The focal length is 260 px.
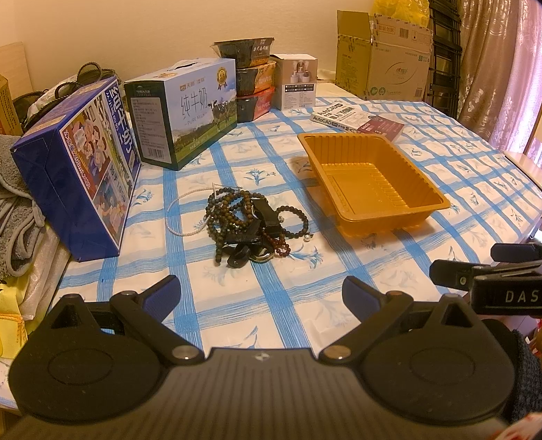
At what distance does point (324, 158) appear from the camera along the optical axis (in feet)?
1.79

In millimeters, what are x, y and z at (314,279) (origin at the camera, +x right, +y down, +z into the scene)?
(58, 79, 336)

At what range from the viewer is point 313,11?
106.5cm

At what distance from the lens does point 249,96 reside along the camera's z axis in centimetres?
68.8

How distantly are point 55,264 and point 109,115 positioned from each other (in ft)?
0.90

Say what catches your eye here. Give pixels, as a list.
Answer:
- empty orange plastic tray (413, 219)

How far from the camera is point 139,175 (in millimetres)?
520

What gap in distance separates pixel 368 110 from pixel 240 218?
0.72 meters

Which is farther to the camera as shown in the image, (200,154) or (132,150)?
(200,154)

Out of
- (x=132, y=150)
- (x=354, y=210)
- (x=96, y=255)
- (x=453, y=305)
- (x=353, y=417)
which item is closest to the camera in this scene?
(x=353, y=417)

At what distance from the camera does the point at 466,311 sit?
67 millimetres

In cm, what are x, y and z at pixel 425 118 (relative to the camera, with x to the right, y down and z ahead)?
(64.7, -41.4, 87.4)

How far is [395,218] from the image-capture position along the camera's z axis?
37.1 cm

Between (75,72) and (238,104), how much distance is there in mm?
986

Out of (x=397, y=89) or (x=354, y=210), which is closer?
(x=354, y=210)

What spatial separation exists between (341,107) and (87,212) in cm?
80.6

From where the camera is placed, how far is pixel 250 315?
294 millimetres

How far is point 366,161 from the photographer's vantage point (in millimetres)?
561
